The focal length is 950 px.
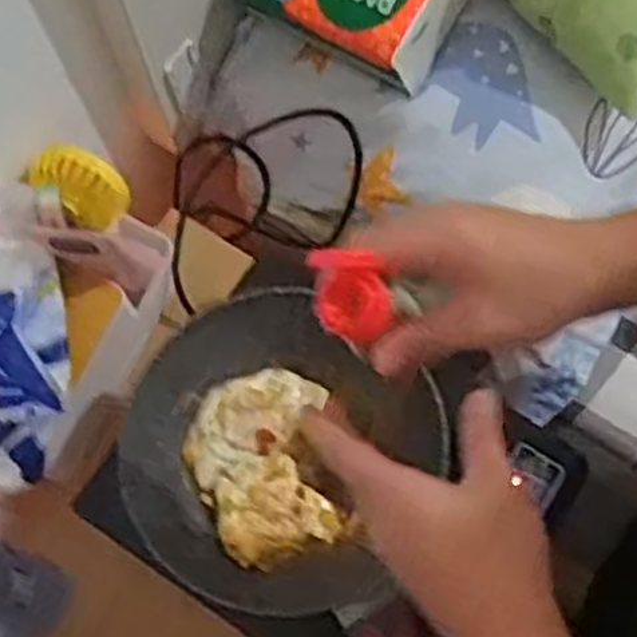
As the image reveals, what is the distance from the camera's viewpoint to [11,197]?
0.770 meters

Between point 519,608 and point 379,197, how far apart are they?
481 millimetres

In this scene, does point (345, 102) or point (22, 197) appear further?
point (345, 102)

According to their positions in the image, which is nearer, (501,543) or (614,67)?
(501,543)

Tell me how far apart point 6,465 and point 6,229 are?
187 mm

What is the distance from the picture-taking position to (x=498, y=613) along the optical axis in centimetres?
43.7

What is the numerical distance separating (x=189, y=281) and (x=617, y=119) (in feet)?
1.357

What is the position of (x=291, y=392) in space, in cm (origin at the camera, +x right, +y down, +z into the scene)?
(-2.2, 6.1, 78.1)

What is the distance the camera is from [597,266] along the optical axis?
46.2 centimetres

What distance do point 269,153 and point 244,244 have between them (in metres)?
0.091

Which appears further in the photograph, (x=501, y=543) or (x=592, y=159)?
(x=592, y=159)

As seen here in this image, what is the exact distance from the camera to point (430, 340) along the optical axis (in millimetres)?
482

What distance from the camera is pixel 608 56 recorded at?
765mm

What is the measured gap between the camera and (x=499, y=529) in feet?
1.493

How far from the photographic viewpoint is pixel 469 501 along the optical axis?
0.465 meters

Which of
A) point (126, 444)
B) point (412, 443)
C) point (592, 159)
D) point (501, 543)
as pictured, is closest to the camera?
point (501, 543)

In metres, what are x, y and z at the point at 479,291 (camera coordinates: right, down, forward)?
(0.080, -0.014, 0.467)

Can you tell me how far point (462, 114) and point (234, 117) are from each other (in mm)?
230

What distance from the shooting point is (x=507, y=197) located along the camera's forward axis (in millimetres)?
830

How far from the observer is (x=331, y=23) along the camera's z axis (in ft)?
2.581

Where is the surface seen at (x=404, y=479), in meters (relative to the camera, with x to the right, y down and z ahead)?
(0.044, 0.082, 0.480)

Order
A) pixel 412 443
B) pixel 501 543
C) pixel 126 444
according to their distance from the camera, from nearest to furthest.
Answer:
1. pixel 501 543
2. pixel 126 444
3. pixel 412 443

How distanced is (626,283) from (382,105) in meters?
0.424
